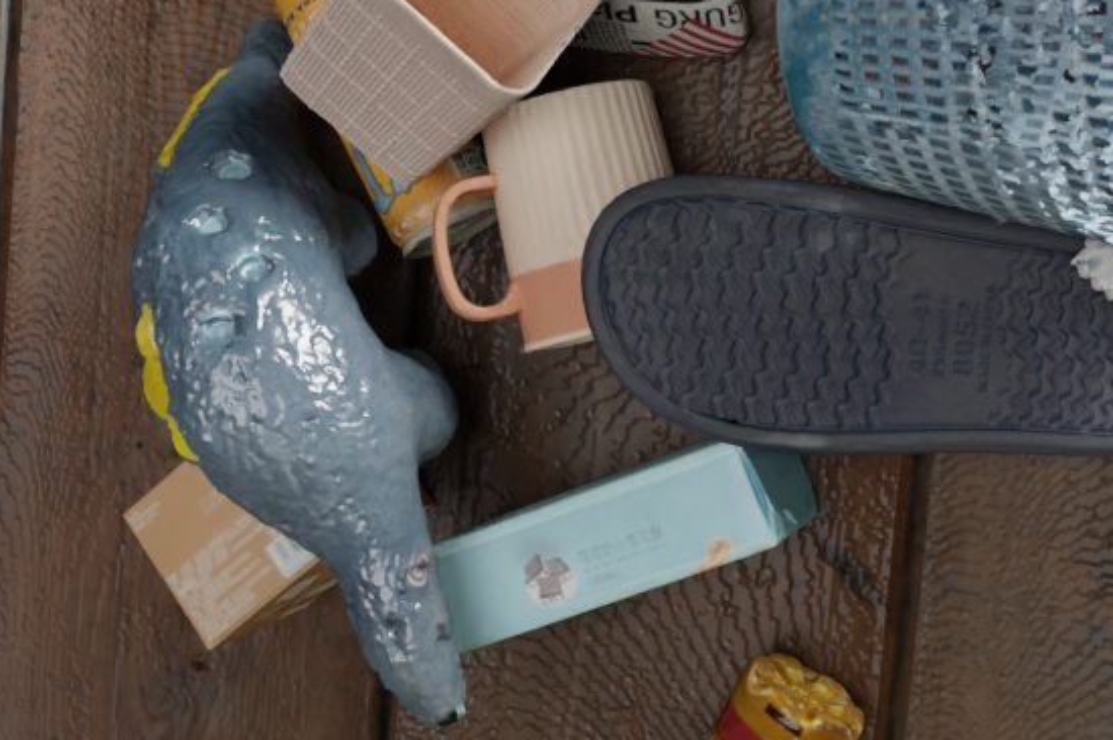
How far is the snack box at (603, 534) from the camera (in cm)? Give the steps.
Opposite edges: (442, 595), (807, 472)
Actual span ≈ 17.2 cm
Apparent span = √((807 − 442)² + (595 − 472)²) = 385 px
Focal length ≈ 1860 px
Distance = focal length × actual span / apparent span = 1860 × 17.2 / 385 = 83.1 cm
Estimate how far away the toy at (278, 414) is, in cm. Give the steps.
Opposite edges: (187, 104), (466, 710)
Actual span ≈ 29.2 cm
Apparent span = √((466 − 187)² + (710 − 104)²) = 667 px
Distance = focal length × actual span / apparent span = 1860 × 29.2 / 667 = 81.4 cm
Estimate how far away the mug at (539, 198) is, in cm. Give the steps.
Opposite edges: (648, 85), (523, 346)
Actual span ≈ 12.8 cm
Apparent span = √((648 − 523)² + (346 − 85)²) = 289 px
Distance = focal length × actual span / apparent span = 1860 × 12.8 / 289 = 82.4 cm
